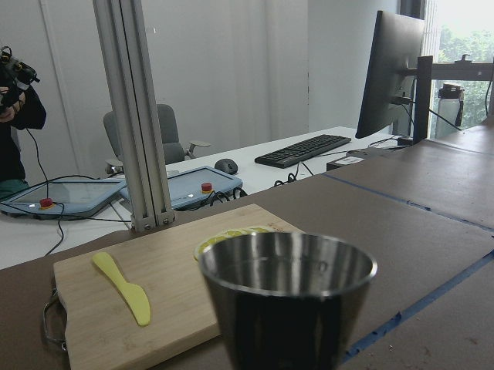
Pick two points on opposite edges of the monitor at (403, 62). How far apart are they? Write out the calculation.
Physical span ~ 30.5 cm
Endpoints: (393, 122), (411, 18)
Apparent span = sqrt((411 - 393)**2 + (122 - 18)**2) = 106 px
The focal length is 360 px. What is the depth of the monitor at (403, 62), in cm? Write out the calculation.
Depth = focal length * physical span / apparent span = 360 * 30.5 / 106 = 103.6 cm
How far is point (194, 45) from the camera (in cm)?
257.2
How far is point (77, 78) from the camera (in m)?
2.19
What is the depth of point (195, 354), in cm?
34.7
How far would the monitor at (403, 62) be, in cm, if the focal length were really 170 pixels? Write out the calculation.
Depth = focal length * physical span / apparent span = 170 * 30.5 / 106 = 48.9 cm
